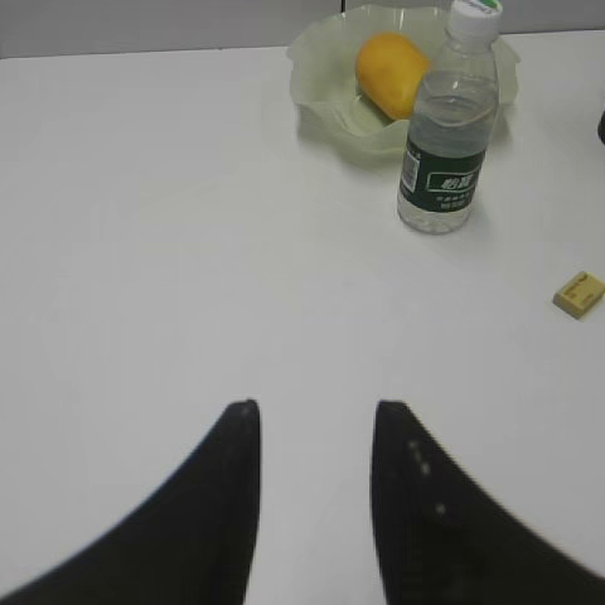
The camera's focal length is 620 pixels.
(1) Toward which side of the frame must the yellow eraser be moved to get to the bottle? Select left or right.
(A) right (B) left
Solution: (B)
(2) Should the gripper go up or down in the frame to approach the bottle?
(A) down (B) up
Solution: (B)
